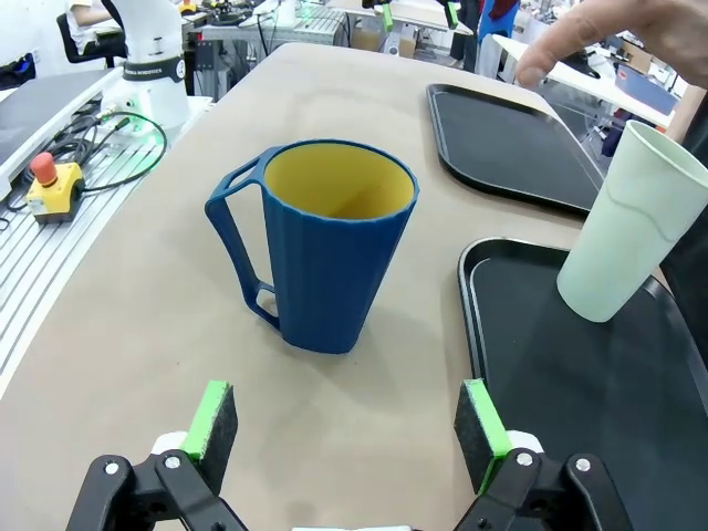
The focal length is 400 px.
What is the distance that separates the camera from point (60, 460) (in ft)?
0.554

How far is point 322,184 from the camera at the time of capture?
0.232 m

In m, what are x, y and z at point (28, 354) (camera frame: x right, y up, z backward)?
(-0.231, -0.056, -0.209)

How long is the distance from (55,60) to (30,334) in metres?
3.419

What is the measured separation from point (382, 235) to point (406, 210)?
16 millimetres

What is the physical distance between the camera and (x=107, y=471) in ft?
0.247

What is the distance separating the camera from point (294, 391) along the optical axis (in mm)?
234

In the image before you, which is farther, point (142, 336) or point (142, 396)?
point (142, 336)

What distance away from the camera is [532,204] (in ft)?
1.415

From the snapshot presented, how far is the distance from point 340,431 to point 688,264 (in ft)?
1.477

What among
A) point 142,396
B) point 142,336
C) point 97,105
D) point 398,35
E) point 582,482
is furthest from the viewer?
point 398,35

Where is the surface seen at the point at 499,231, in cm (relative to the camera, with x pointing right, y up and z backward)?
(14.4, 4.3, -38.2)

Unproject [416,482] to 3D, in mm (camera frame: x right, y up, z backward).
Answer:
(34, -118, -203)

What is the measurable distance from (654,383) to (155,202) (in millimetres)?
481

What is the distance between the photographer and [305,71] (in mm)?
645

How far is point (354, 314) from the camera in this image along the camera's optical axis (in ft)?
0.748

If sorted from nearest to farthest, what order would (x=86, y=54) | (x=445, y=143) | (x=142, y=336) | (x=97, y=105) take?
(x=142, y=336) < (x=445, y=143) < (x=97, y=105) < (x=86, y=54)

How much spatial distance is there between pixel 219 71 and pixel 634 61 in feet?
13.048

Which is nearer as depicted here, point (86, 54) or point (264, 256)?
point (264, 256)

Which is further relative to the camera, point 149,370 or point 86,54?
point 86,54

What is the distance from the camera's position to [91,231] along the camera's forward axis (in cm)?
49.7

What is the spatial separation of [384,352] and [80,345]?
21.2 centimetres

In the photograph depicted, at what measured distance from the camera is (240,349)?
248 millimetres
